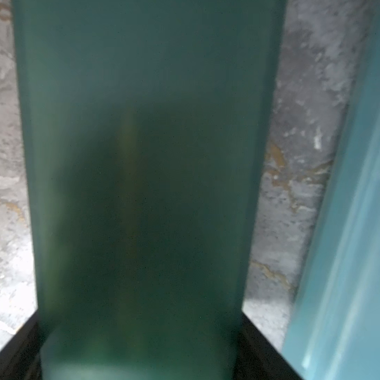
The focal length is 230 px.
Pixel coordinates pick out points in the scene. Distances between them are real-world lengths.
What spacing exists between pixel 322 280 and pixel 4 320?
0.15m

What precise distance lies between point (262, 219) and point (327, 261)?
0.03 metres

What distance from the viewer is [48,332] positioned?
0.212 feet

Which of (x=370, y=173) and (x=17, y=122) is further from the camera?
(x=370, y=173)

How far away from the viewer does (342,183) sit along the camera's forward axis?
10.5 centimetres

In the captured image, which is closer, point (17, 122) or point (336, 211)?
point (17, 122)

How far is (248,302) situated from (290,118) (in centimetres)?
7.7

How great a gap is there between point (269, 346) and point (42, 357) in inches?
2.71

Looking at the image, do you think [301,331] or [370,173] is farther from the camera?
[301,331]

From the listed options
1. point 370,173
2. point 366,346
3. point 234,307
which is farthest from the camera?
point 366,346

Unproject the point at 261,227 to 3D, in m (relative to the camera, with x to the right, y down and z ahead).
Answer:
(0.028, 0.015, 0.108)

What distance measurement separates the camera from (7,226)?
0.09 metres

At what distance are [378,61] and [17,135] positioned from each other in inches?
5.25

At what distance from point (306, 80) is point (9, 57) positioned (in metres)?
0.11

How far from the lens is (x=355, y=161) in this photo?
101 mm

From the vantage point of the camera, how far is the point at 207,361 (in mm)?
77

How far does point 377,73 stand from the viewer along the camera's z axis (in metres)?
0.10

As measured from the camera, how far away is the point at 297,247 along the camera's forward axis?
4.46 inches

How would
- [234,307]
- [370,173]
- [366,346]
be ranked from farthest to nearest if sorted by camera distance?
[366,346] > [370,173] > [234,307]

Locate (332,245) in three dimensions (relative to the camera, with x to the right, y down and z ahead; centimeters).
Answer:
(5.6, 2.1, 11.1)

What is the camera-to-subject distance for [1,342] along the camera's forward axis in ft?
0.33

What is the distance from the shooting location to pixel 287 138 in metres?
0.10

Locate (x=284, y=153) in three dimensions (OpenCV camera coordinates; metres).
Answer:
(0.035, -0.013, 0.102)
